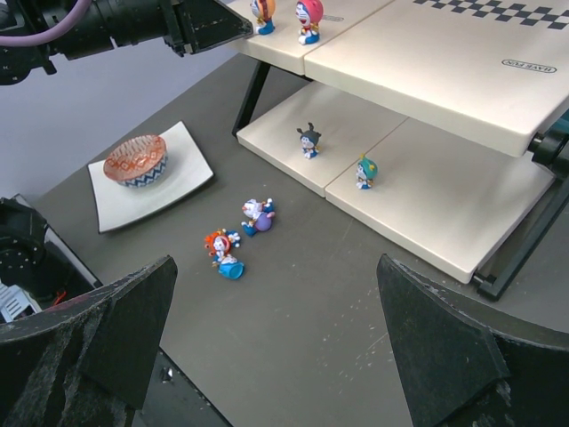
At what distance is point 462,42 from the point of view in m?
0.333

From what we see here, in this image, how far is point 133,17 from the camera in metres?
0.341

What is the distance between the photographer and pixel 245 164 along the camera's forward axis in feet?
2.083

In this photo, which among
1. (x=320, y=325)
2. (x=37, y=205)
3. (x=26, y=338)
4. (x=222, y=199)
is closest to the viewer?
(x=26, y=338)

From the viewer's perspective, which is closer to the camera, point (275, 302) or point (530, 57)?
point (530, 57)

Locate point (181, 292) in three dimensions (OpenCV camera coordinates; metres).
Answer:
(-0.146, 0.108, 0.494)

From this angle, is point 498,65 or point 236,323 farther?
point 236,323

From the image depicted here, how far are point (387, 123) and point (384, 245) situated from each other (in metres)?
0.232

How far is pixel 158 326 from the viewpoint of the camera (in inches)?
5.13

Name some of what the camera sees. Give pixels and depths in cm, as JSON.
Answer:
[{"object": "white square plate", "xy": [116, 200], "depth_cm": 62.6}, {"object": "purple-and-white toy", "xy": [258, 216], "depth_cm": 51.8}, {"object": "orange patterned bowl", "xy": [135, 160], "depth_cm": 65.3}, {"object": "orange-haired toy", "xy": [222, 252], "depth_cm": 50.0}]

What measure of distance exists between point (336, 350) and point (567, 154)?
0.290 m

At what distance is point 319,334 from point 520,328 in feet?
1.177

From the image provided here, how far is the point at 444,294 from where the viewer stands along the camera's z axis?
10.1cm

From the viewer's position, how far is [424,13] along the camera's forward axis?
1.259ft

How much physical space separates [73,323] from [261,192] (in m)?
0.508

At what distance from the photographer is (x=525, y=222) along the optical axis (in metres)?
0.435

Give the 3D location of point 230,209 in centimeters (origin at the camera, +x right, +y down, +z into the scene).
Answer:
(-8.8, -1.1, 57.3)

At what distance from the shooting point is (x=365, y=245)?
0.479 meters
